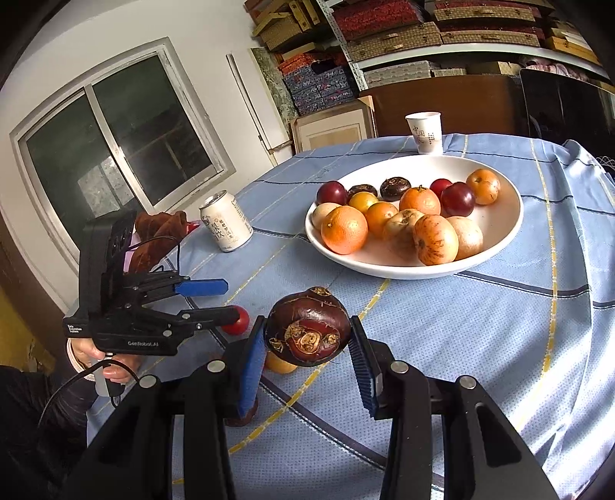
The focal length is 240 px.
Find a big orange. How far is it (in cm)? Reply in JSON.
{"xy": [344, 226], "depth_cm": 21.3}
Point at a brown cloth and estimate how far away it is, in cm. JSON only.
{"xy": [161, 224], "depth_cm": 80.1}
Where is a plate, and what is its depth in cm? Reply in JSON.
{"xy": [500, 219], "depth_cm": 18.1}
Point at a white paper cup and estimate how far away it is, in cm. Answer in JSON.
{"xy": [426, 125], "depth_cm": 34.7}
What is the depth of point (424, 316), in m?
0.166
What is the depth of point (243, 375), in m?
0.075
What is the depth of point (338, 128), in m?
1.286
